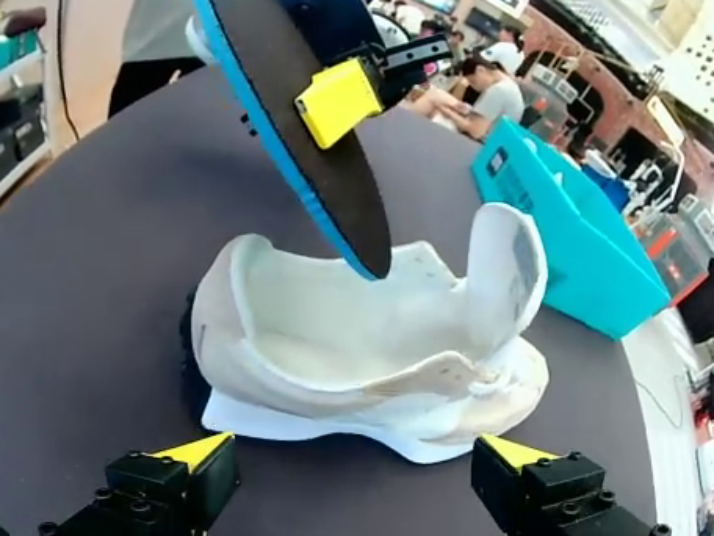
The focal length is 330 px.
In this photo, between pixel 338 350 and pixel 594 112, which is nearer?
pixel 338 350

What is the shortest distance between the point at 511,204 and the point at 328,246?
0.306 m

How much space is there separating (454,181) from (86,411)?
0.612 metres

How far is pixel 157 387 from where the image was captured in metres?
0.185

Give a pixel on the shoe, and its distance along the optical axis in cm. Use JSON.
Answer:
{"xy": [367, 345], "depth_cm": 21.3}

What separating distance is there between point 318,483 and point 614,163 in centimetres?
738.9

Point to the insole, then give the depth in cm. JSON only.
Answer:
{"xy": [290, 108], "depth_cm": 9.6}

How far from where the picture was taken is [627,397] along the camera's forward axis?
0.374m

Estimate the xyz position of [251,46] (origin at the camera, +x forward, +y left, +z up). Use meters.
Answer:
(0.080, 0.031, 0.068)

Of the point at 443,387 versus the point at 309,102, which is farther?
the point at 443,387

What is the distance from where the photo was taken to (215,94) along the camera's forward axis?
51.7 cm

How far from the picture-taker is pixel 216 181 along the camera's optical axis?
349 mm

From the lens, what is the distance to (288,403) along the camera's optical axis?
14.5 centimetres

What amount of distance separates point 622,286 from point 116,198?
25.88 inches

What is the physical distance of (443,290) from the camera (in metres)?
0.203

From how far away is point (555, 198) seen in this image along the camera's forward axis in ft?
1.199

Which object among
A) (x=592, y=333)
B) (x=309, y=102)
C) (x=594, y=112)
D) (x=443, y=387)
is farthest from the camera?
(x=594, y=112)

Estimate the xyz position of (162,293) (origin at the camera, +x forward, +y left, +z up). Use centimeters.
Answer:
(23.4, 15.7, -1.6)

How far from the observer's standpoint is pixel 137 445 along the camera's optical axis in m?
0.153
